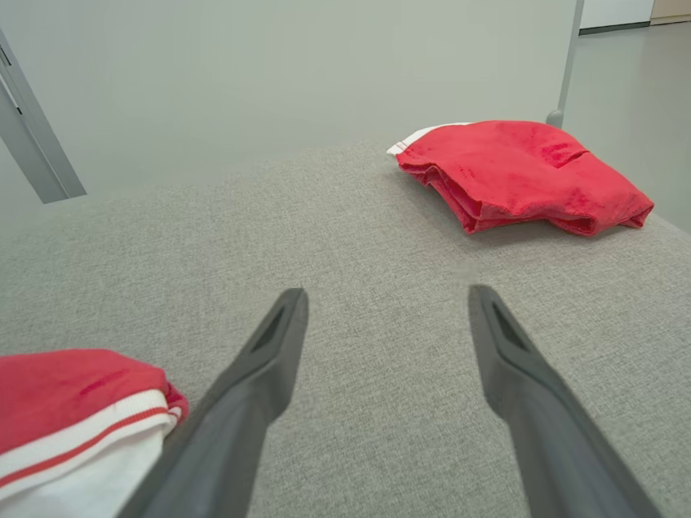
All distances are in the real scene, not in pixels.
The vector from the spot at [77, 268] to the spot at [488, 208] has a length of 291 millimeters.
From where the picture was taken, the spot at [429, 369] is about 206 millimeters away.
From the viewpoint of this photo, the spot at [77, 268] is 301 millimeters away.
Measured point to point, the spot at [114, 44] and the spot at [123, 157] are 179 millimeters apart.
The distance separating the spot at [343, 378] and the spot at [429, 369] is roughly 45 millimeters.
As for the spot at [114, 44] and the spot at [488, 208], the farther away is the spot at [114, 44].
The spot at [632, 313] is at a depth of 224 millimeters.
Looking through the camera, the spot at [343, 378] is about 207 millimeters away.
